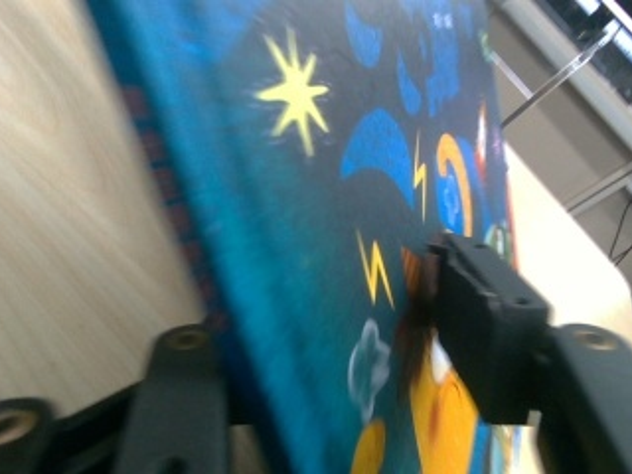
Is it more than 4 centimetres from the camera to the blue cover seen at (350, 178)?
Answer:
yes
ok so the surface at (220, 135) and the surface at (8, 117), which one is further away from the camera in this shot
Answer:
the surface at (8, 117)
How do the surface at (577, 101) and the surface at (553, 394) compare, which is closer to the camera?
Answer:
the surface at (553, 394)
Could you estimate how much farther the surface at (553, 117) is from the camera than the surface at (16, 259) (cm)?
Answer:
133.3 centimetres
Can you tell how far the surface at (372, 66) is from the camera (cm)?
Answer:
9.0 centimetres
